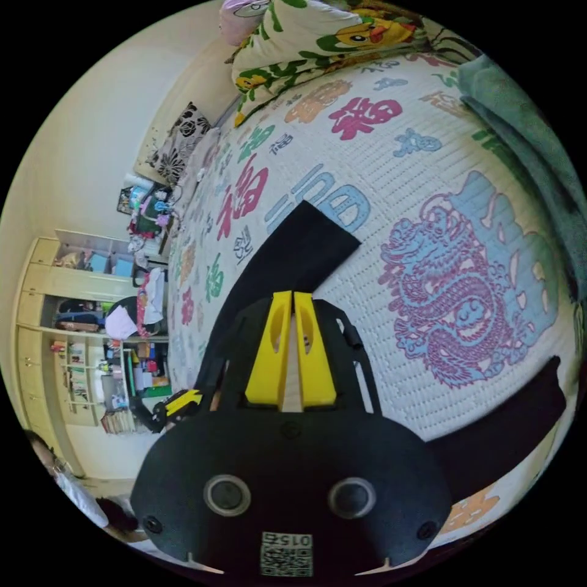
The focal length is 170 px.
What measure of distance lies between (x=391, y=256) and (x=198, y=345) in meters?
0.52

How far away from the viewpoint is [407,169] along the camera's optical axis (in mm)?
138

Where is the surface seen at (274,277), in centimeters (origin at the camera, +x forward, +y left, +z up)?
(24.2, 3.0, 2.9)

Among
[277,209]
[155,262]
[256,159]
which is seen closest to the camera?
[277,209]

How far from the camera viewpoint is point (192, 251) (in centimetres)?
59.8

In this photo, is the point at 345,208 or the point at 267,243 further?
the point at 267,243

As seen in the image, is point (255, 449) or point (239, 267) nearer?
point (255, 449)

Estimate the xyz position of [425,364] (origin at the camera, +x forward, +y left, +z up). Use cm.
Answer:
(12.0, -11.5, -5.9)

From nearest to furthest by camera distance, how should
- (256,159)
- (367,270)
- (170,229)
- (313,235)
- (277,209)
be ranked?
1. (367,270)
2. (313,235)
3. (277,209)
4. (256,159)
5. (170,229)

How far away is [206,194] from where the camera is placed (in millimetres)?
628

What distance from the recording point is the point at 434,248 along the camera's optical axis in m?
0.12

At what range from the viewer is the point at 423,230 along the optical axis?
0.430 feet

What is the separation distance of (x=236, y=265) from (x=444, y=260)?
0.33 m

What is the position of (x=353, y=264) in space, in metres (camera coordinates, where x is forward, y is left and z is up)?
(0.177, -0.062, 0.036)

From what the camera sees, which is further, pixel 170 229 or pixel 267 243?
pixel 170 229

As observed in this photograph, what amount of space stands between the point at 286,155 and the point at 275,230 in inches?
7.38

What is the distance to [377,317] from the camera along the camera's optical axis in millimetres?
155

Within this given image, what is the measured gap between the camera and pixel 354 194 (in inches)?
7.12

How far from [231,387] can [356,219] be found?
0.644 ft

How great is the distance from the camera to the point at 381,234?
159mm

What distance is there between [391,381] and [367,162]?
0.26m

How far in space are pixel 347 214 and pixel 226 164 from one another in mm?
629

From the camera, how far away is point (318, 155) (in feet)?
0.74
